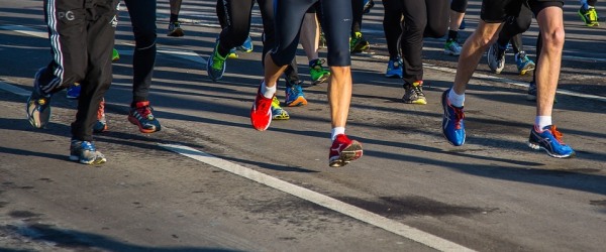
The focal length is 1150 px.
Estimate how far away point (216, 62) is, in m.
10.391
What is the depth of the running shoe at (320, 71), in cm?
1087.5
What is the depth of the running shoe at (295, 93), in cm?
981.2
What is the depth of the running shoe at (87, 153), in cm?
731.2
